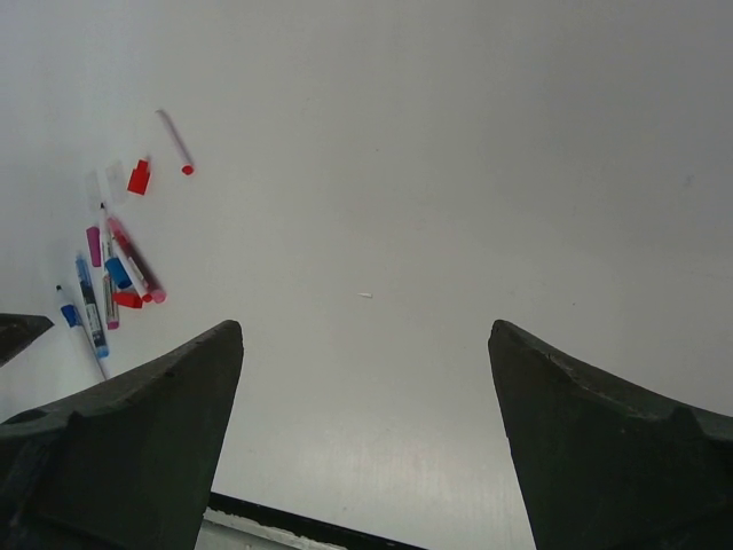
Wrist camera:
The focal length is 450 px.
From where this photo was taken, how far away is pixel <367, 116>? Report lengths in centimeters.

35.7

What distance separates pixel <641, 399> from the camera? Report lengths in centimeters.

8.3

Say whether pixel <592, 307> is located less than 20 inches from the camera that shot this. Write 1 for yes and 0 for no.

1

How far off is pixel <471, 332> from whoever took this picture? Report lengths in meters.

0.312

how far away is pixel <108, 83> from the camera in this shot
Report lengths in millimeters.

489

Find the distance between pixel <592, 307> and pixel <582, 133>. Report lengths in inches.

4.5

